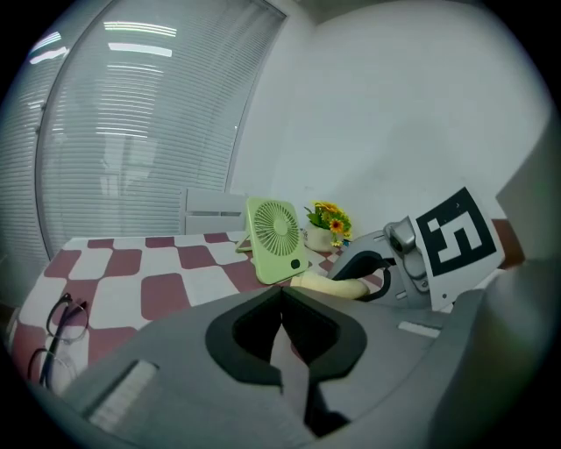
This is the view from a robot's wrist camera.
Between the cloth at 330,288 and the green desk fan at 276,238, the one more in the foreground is the cloth.
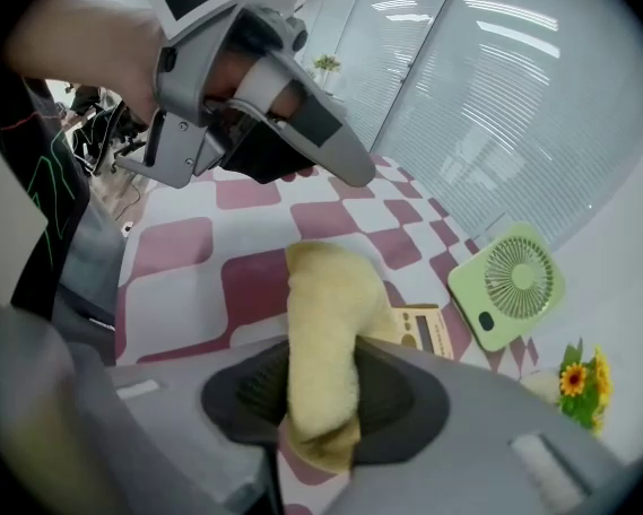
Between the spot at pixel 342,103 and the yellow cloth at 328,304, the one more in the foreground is the yellow cloth at 328,304.
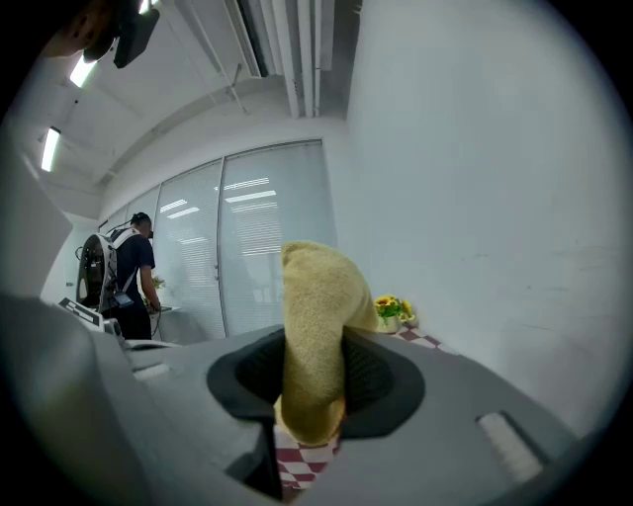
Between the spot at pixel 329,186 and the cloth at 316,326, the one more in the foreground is the cloth at 316,326.
